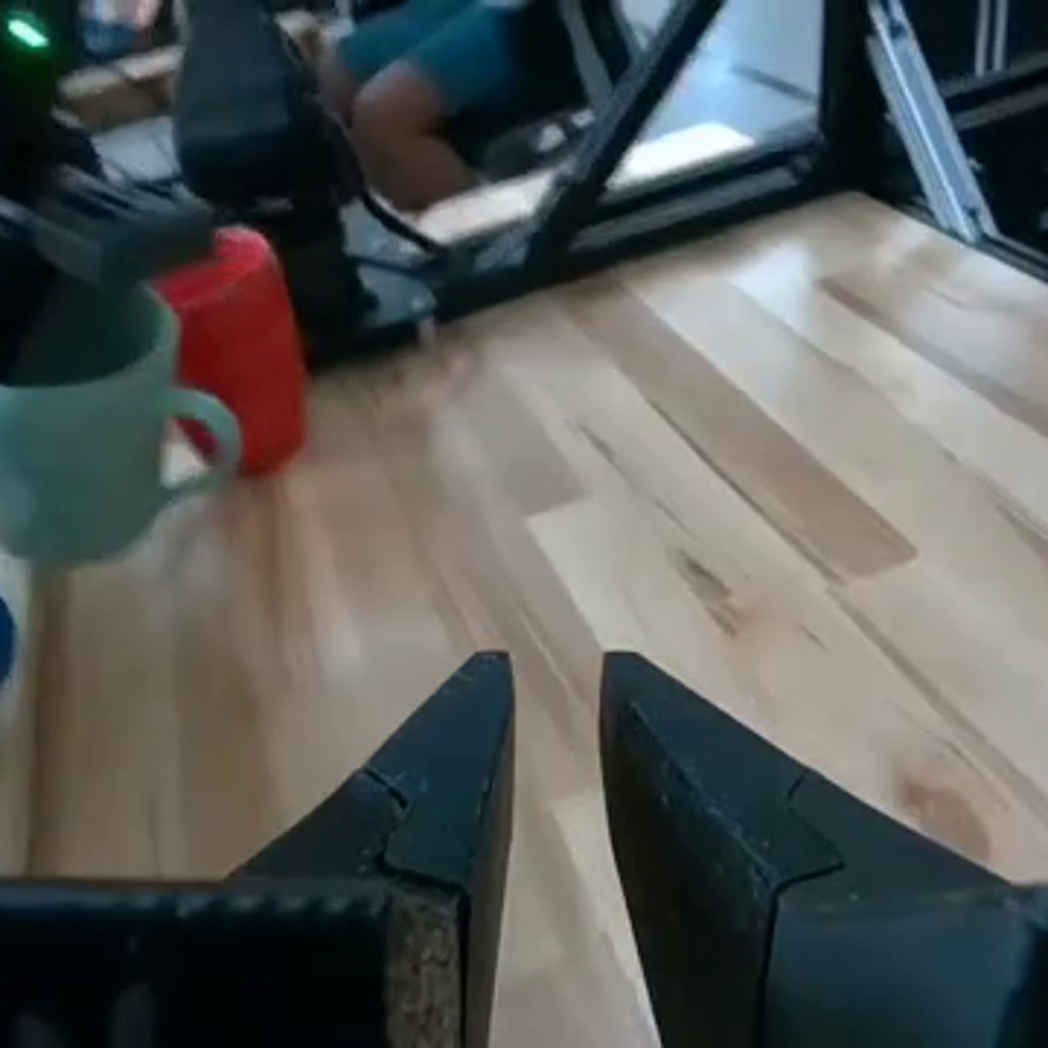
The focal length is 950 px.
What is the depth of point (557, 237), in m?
0.580
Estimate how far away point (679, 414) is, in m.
0.469
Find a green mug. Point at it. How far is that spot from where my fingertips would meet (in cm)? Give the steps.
Where the fingertips would meet: at (568, 697), depth ≈ 11.0 cm
Green mug: at (56, 426), depth ≈ 33.9 cm
Ahead = object depth − fingertip depth = 33.9 − 11.0 = 22.9 cm
Right of the fingertips ≈ -16.3 cm
Down from the fingertips ≈ -5.7 cm
Total distance = √(ahead² + right² + down²) = √(22.9² + (-16.3)² + (-5.7)²) = 28.7 cm
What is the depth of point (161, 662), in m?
0.402
